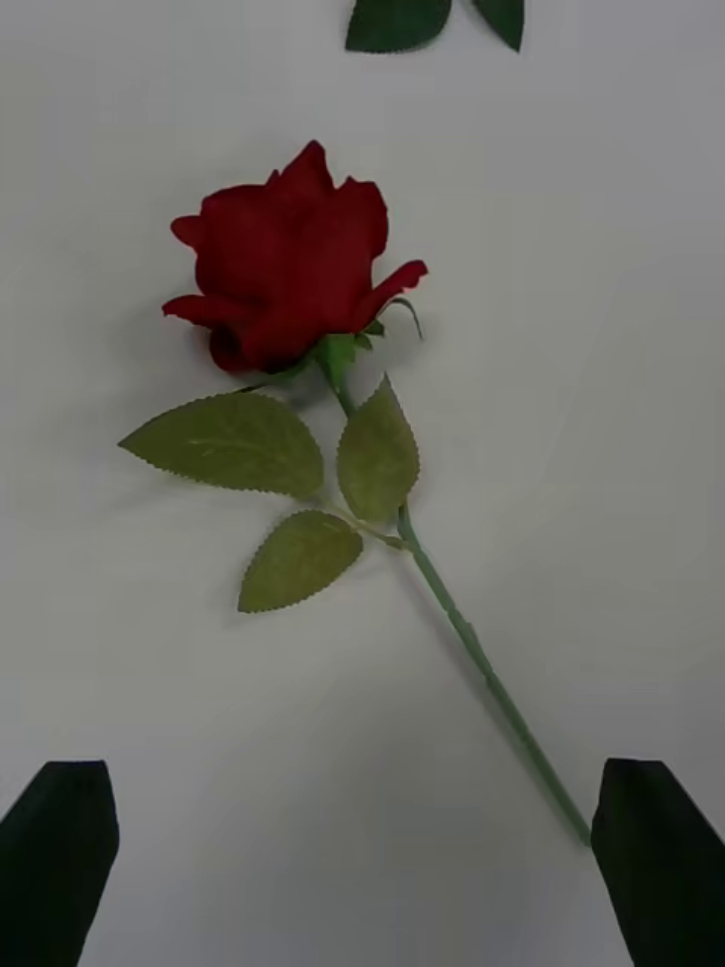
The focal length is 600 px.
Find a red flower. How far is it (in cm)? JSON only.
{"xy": [268, 277], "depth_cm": 19.2}
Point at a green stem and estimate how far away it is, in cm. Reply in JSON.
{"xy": [468, 639], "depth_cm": 26.1}
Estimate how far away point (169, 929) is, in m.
0.21
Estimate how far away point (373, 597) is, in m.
0.25
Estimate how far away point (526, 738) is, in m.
0.27
